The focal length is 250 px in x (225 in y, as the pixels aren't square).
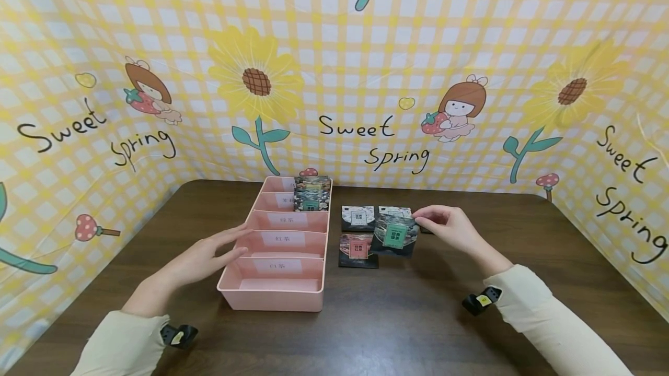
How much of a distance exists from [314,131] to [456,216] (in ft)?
1.114

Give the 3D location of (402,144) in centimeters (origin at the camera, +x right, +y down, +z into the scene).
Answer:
(13.2, -11.0, 58.4)

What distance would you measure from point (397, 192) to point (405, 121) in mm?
248

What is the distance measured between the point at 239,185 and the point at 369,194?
0.369m

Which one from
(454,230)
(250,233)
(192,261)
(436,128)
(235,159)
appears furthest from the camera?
(235,159)

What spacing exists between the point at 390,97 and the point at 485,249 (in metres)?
0.335

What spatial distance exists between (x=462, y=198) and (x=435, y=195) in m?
0.079

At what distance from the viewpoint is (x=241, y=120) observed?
0.560 metres

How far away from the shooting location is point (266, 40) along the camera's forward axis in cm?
42.5

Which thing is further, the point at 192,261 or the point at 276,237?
the point at 276,237

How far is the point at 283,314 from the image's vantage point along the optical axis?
0.418 m

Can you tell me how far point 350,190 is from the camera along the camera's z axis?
72.6 cm

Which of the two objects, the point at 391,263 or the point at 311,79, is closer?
the point at 311,79

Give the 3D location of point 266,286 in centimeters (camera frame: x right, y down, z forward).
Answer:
(-14.0, 19.5, 45.4)

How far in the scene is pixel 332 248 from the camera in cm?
52.8

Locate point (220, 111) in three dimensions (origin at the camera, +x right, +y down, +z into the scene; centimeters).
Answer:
(-26.5, -18.0, 54.1)

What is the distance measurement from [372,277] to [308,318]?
13.7 centimetres

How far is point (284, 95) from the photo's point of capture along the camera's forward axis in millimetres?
499

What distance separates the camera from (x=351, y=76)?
45.5cm

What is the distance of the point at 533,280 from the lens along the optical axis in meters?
0.342

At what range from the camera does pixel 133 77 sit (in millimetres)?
495

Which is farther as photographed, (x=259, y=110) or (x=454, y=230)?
(x=259, y=110)

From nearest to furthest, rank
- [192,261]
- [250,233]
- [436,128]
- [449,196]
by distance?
[192,261] < [250,233] < [436,128] < [449,196]
